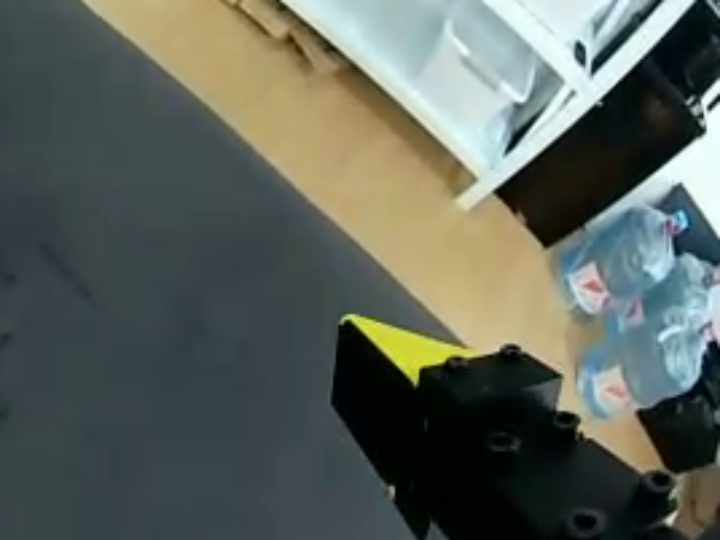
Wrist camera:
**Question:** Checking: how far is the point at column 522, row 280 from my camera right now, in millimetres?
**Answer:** 1693

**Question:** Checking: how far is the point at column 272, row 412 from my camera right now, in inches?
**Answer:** 14.7

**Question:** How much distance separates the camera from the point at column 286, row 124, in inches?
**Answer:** 56.4

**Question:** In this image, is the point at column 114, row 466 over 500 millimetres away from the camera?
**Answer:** no

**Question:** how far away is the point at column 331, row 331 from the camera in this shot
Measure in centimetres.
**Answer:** 42.1

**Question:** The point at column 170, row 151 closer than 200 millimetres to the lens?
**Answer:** no

